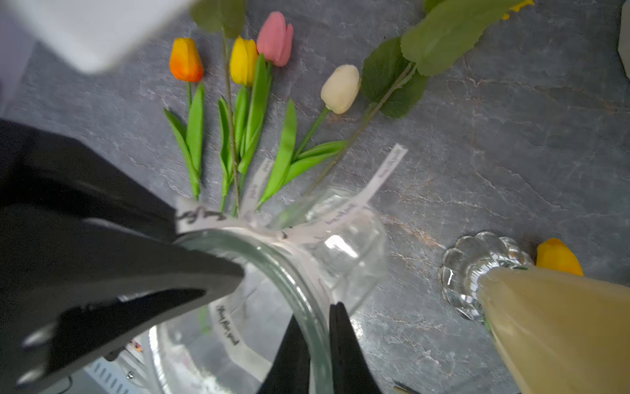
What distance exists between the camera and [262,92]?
0.796 feet

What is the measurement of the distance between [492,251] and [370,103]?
0.188 m

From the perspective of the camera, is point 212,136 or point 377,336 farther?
point 212,136

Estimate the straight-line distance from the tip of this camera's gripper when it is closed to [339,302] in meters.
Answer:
0.012

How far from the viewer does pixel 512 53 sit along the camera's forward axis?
22.7 cm

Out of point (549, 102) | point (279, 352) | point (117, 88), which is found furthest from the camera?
point (117, 88)

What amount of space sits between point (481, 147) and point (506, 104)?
0.046m

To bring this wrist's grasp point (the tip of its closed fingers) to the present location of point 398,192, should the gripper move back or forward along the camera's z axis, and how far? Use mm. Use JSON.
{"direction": "forward", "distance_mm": 155}

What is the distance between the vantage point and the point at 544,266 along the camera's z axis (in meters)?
0.213

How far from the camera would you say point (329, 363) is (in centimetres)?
7.8

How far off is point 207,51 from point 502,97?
342mm

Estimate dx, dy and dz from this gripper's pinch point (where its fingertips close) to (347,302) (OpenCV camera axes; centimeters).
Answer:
(3.5, 6.8, 15.7)

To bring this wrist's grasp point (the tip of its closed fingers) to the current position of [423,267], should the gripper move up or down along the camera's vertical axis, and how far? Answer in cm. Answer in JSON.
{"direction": "down", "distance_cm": 2.9}

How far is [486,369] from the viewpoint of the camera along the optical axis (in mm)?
244

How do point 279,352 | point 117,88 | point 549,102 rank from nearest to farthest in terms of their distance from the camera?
1. point 279,352
2. point 549,102
3. point 117,88

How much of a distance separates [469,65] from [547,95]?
8.1cm

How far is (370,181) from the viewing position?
254mm

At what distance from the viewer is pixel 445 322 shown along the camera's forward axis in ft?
0.815

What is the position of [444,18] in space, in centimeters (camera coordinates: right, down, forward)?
(10.2, -12.9, 17.6)

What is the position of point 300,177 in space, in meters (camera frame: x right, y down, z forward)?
(-0.019, -0.015, 0.265)

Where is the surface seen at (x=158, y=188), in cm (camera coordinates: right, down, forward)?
(-21.2, -0.3, 29.6)

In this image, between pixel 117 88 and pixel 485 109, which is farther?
pixel 117 88

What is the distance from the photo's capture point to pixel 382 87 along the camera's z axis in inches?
8.80

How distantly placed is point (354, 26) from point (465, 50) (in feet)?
0.388

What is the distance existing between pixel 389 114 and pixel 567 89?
0.175 metres

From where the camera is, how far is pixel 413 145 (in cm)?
24.5

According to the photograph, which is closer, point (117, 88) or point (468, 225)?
point (468, 225)
